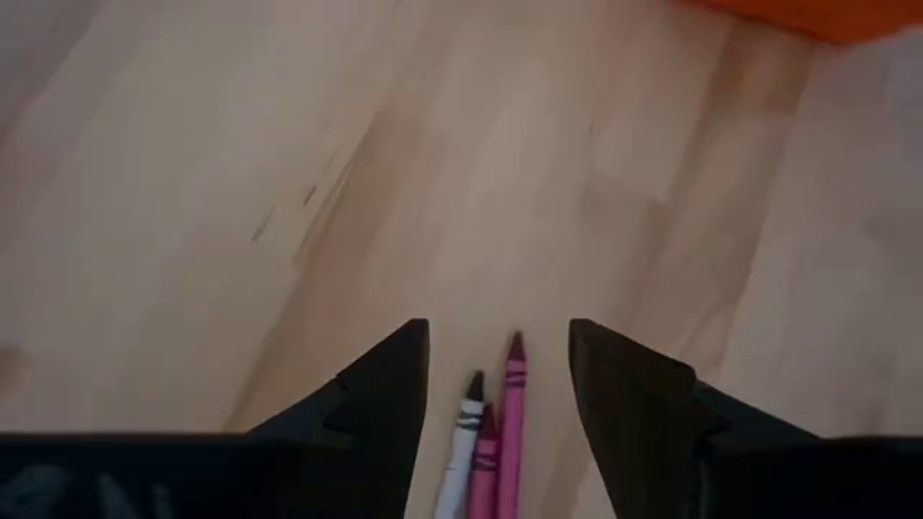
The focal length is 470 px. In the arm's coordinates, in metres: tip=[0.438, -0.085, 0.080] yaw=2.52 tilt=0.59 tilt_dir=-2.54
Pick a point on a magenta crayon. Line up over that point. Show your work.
Magenta crayon: pixel (514, 388)
Where the gripper would land: (446, 350)
Offset right in the image ≈ 0.026 m
Offset up in the image ≈ -0.014 m
Image right, in the arm's axes = (cos(yaw), sin(yaw)) = (cos(2.52), sin(2.52)) = (-0.813, 0.582)
Image up, in the arm's axes = (-sin(yaw), cos(yaw)) = (-0.582, -0.813)
Move = offset right × image right + offset up × image up = 0.026 × (-0.813, 0.582) + (-0.014) × (-0.582, -0.813) = (-0.013, 0.027) m
Target = tip + move = (0.438, -0.085) + (-0.013, 0.027) = (0.425, -0.058) m
Distance to move = √((-0.013)² + 0.027²) = 0.030 m
Already lined up (within 0.02 m)? 0.030 ≥ 0.02, so no
